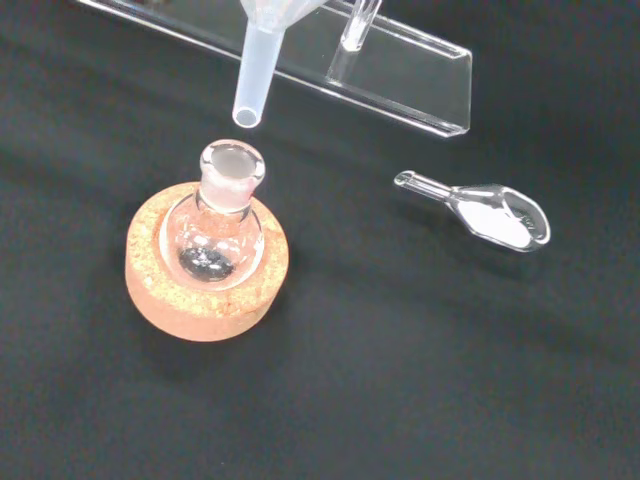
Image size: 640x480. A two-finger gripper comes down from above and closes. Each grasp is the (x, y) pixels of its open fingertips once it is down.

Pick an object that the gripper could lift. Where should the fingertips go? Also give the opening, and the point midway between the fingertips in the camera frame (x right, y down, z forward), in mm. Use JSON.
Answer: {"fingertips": [[146, 182], [291, 214]], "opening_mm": 66, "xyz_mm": [-46, -19, 279]}

